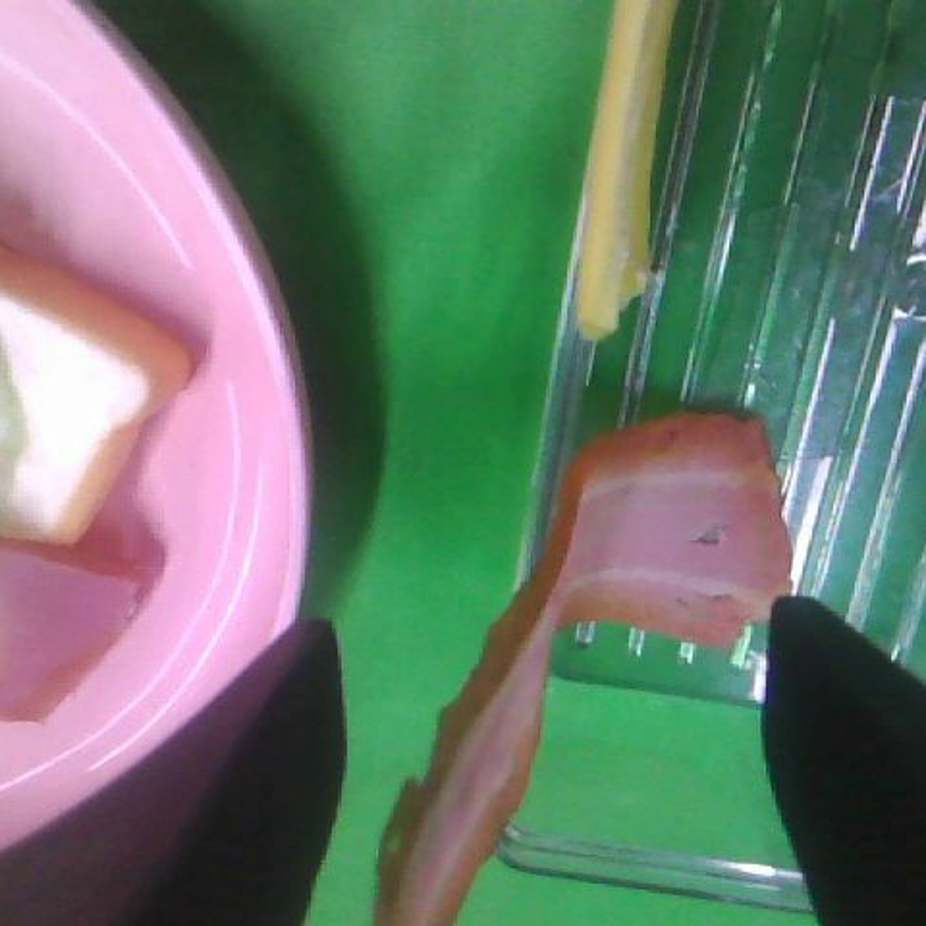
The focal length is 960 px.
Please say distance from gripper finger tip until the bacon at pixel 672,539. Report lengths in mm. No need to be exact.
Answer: 79
